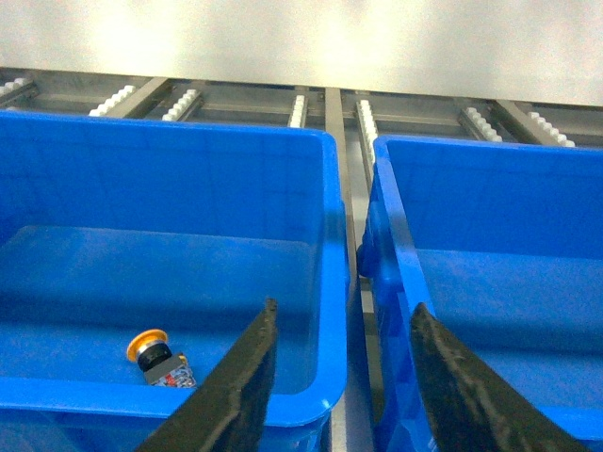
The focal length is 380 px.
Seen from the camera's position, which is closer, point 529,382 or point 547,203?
point 529,382

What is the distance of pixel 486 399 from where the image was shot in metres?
0.07

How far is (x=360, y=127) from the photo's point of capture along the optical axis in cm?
89.4

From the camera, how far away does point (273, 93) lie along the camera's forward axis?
0.99 metres

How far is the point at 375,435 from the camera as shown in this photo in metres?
0.31

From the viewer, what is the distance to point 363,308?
0.43 m

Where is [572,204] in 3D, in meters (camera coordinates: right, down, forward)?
(0.325, -0.039, 0.462)

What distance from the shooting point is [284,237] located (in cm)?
50.0

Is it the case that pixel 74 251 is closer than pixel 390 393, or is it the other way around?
pixel 390 393

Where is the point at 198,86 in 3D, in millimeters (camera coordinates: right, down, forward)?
(-288, -396, 991)

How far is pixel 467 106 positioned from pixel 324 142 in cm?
75.2

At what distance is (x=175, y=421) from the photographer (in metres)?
0.06

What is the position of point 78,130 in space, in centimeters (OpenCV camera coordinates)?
(-25.3, -11.7, 41.6)

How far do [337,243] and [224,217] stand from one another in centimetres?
24.3

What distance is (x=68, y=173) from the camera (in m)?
0.45

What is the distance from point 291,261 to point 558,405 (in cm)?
31.2

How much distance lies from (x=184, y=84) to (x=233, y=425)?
3.510 feet

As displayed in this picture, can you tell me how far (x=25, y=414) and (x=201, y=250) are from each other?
1.034ft

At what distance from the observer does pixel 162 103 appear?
95.4 cm

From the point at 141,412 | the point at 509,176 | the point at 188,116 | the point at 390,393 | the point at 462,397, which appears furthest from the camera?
the point at 188,116

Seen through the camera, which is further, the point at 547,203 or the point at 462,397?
the point at 547,203

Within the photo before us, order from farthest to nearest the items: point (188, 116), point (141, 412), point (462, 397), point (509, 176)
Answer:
1. point (188, 116)
2. point (509, 176)
3. point (141, 412)
4. point (462, 397)

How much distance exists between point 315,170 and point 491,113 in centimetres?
75.7
